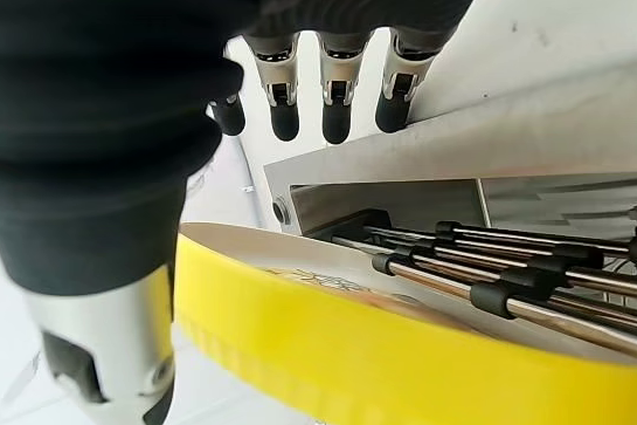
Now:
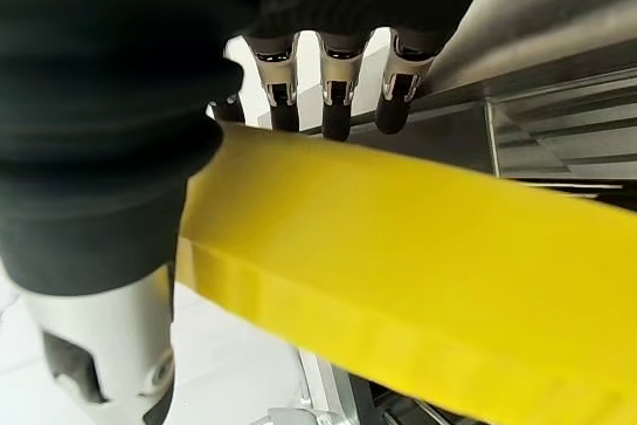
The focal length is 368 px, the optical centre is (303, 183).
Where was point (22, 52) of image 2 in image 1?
on the gripper
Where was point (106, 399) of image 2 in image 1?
on the gripper
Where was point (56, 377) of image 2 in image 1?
on the gripper
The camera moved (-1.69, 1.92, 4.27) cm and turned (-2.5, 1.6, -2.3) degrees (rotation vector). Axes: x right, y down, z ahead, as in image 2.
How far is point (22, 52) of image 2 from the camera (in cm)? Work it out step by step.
In image 1: it moves with the camera, so can't triangulate
Estimated depth ≈ 4.2 cm
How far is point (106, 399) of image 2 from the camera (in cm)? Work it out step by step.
In image 1: it moves with the camera, so can't triangulate
Estimated depth ≈ 7.5 cm
